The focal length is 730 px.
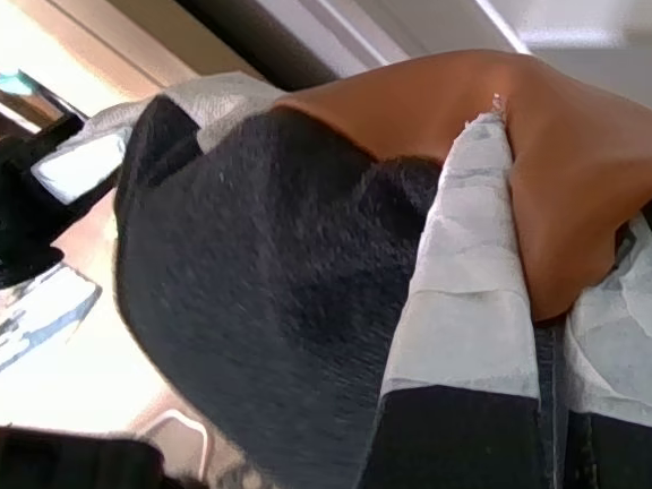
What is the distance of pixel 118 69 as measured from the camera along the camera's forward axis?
905 mm

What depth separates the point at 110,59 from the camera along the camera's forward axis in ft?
2.924

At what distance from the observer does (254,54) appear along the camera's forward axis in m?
0.853

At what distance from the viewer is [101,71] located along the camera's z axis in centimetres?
95.2
